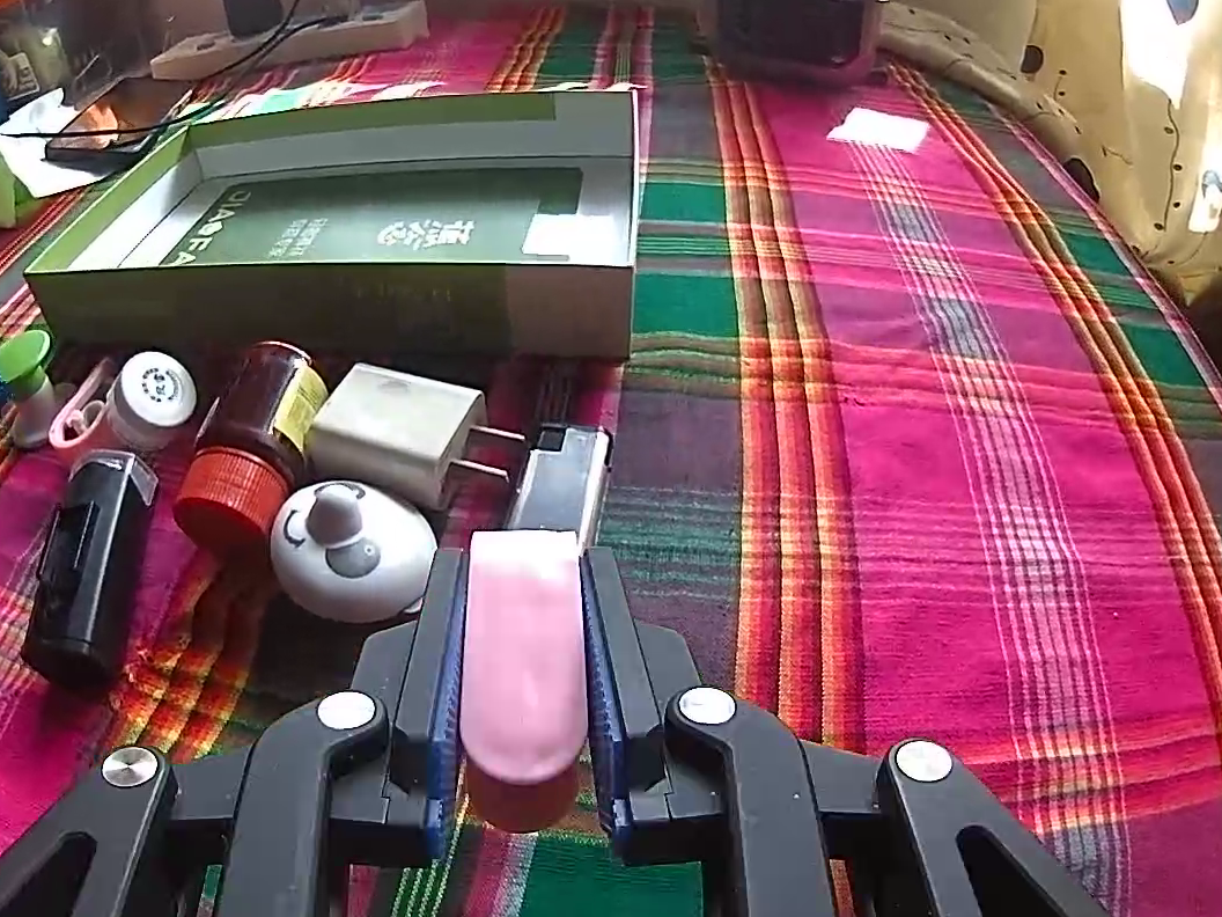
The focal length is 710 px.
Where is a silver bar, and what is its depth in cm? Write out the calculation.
Position in the image: (560, 479)
Opposite edges: (524, 472), (604, 492)
Size in pixels = sqrt((604 - 524)^2 + (492 - 472)^2) = 82 px
Physical size: about 2.1 cm
Depth = focal length * physical size / size in pixels = 710 * 2.1 / 82 = 18.2 cm
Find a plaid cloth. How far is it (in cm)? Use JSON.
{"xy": [924, 426], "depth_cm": 19.3}
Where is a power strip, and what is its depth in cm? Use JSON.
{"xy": [299, 45], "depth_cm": 53.3}
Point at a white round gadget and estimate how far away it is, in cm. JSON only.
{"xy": [353, 548], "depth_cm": 15.8}
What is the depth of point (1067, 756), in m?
0.113
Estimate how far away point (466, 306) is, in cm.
22.1
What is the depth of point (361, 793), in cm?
6.6
